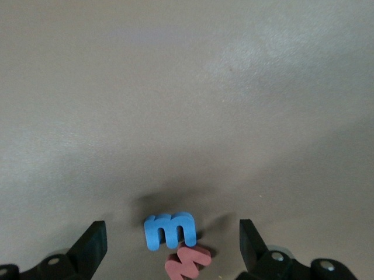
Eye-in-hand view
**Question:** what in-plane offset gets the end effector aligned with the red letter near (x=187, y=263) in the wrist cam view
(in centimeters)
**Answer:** right by 1.0 centimeters; down by 3.1 centimeters

